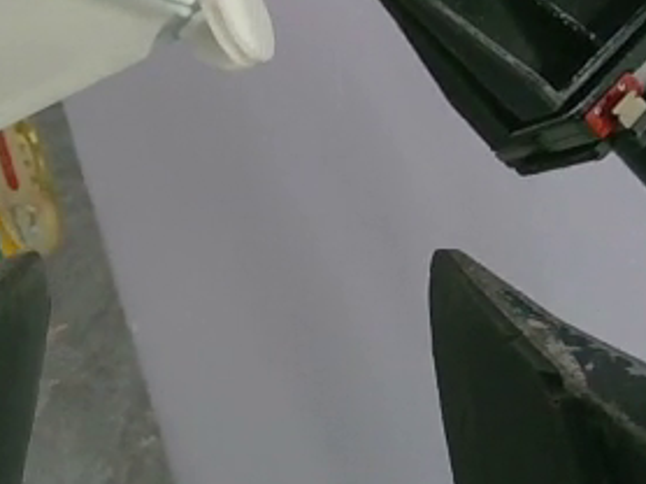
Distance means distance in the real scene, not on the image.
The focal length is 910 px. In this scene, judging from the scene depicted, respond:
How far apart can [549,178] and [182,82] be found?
30.8cm

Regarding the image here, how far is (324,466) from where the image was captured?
29.35 inches

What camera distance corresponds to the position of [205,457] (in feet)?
2.53

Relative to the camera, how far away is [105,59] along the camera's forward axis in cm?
26.6

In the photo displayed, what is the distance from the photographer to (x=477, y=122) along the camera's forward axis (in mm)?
295

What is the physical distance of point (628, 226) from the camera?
0.66 metres

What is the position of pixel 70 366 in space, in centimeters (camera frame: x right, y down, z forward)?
(-18.2, 8.9, 65.2)

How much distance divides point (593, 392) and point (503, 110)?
199mm

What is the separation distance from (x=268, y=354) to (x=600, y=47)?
0.53 meters

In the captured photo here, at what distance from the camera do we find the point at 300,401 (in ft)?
2.45

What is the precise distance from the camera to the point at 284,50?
731 millimetres

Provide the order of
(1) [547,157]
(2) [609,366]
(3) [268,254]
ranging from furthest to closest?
(3) [268,254], (1) [547,157], (2) [609,366]

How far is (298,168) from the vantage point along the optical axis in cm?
73.3

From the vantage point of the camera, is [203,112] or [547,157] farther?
[203,112]

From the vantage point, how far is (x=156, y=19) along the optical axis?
0.25m

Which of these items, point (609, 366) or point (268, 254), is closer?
point (609, 366)

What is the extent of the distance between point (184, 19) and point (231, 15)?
1.3 centimetres

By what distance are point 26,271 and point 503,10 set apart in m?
0.18

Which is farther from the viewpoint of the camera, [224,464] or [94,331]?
[224,464]

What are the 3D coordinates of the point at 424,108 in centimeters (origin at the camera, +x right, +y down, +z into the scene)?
(7.7, -10.4, 70.0)

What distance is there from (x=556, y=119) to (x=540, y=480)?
0.18m

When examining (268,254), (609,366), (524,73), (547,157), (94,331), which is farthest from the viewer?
(268,254)

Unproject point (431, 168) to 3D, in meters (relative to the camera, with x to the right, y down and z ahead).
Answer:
(0.081, -0.057, 0.702)
